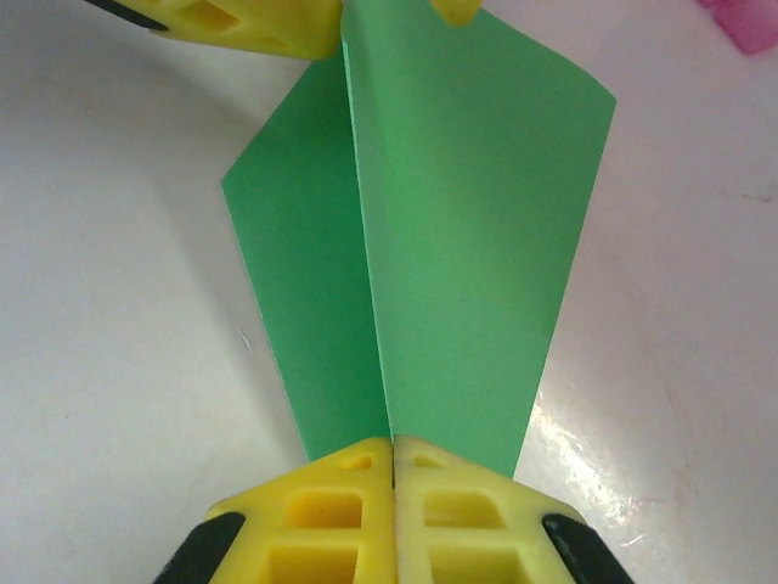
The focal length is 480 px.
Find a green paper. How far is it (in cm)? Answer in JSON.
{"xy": [289, 187], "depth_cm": 12.8}
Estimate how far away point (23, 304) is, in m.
0.10
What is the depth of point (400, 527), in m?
0.06
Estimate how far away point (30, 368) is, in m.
0.10
